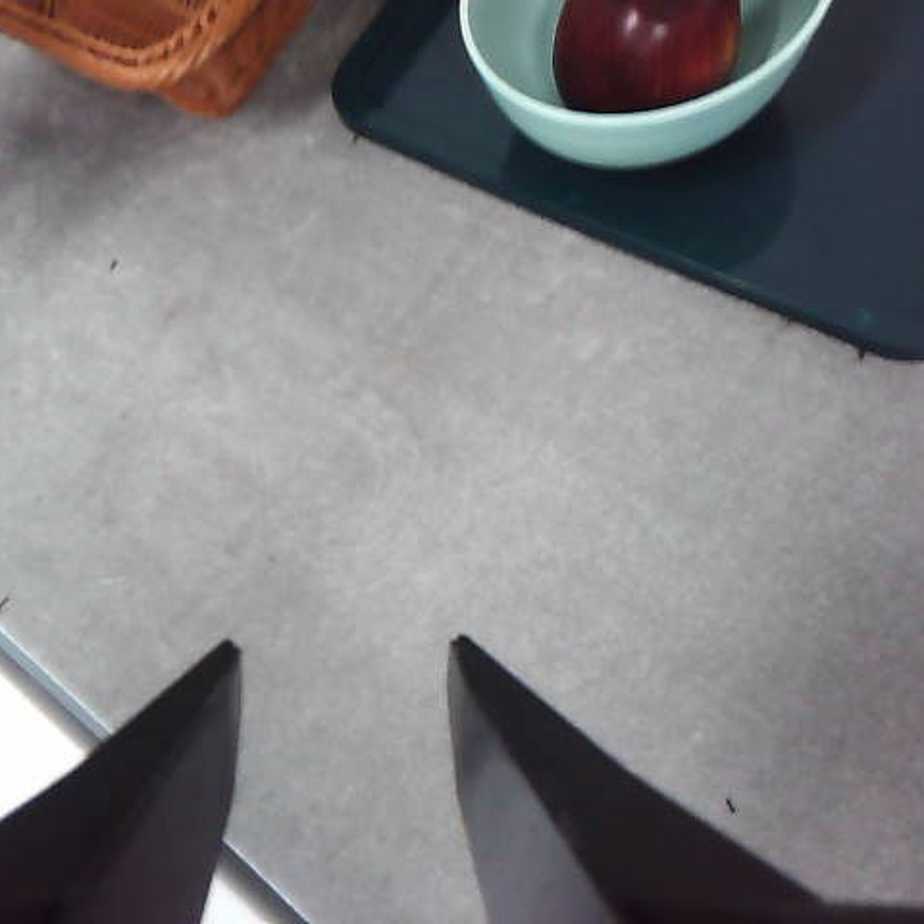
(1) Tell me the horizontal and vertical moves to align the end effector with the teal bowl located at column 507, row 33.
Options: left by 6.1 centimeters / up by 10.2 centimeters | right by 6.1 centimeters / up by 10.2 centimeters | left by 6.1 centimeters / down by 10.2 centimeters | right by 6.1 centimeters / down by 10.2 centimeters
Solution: right by 6.1 centimeters / up by 10.2 centimeters
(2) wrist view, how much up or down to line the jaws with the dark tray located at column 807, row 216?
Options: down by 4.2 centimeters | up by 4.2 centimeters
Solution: up by 4.2 centimeters
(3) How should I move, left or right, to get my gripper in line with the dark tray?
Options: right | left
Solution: right
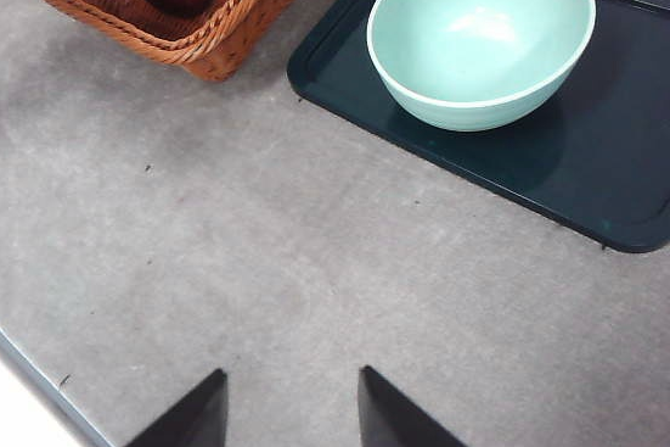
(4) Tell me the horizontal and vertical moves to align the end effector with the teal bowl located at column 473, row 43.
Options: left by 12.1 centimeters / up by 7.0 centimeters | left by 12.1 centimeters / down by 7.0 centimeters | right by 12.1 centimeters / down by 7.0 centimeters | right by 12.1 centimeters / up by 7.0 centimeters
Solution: right by 12.1 centimeters / up by 7.0 centimeters
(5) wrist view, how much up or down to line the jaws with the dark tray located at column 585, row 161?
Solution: up by 0.8 centimeters
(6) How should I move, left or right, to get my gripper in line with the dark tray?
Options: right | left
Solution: right
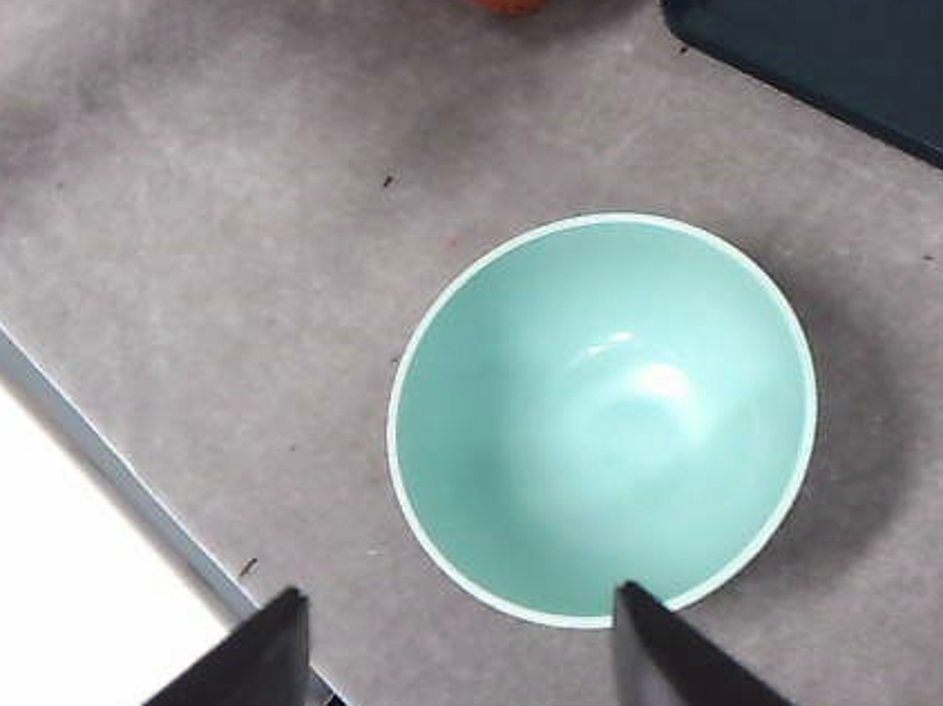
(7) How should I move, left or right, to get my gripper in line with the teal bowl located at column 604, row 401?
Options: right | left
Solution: right
